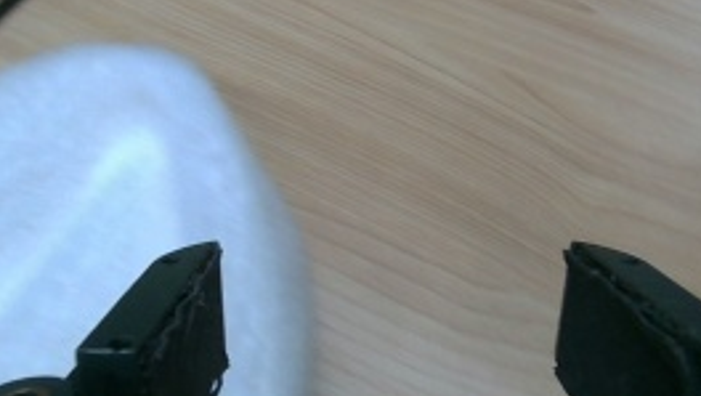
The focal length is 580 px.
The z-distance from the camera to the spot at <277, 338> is 7 inches.
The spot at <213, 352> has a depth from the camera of 4 inches.
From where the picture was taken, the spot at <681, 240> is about 9 inches away.
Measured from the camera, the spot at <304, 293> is 8 inches away.
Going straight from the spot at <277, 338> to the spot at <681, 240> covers 6 inches.
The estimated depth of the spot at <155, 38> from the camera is 10 inches.
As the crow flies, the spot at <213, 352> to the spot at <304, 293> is 4 inches.
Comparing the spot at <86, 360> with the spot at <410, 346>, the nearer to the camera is the spot at <86, 360>.
